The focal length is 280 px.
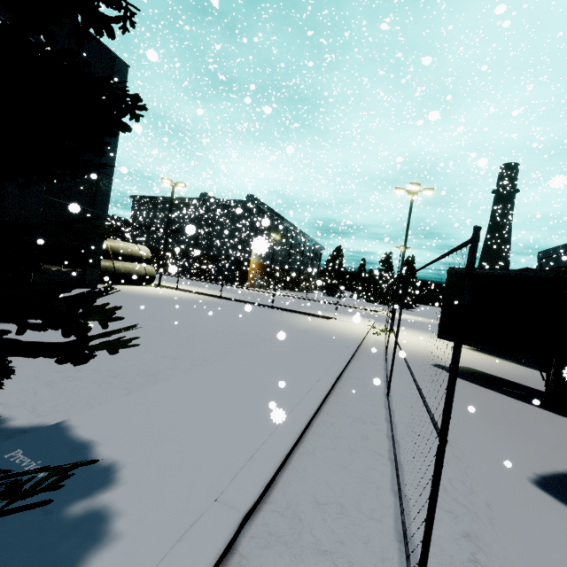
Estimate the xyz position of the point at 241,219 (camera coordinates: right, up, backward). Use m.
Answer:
(-7.82, 11.94, -52.69)

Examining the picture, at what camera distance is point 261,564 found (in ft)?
8.04

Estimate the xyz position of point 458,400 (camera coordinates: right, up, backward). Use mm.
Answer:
(4872, -3269, -7895)

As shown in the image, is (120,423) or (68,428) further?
(120,423)

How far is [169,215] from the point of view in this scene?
24.2m

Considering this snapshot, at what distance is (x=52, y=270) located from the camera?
54.8 feet

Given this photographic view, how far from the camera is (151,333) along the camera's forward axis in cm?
966

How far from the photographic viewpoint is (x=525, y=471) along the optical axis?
4.79 metres

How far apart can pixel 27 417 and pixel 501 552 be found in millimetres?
6124

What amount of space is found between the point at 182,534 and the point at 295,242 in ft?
235

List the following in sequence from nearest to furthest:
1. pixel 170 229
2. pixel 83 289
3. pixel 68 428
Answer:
pixel 68 428 → pixel 83 289 → pixel 170 229

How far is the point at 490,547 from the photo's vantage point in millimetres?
3039

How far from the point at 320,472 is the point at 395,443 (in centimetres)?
176

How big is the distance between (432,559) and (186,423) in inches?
129

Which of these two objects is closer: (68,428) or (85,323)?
(85,323)

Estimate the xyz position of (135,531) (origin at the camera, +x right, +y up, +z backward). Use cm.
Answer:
(-127, -211, -242)

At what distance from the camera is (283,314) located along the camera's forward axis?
2100cm

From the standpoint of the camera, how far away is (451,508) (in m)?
3.47

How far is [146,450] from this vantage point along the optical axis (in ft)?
11.4

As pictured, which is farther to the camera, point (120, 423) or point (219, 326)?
point (219, 326)

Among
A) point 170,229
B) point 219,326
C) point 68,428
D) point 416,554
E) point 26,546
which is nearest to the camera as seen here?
point 26,546

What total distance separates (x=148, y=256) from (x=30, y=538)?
1084 inches

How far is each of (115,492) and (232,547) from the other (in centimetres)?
126
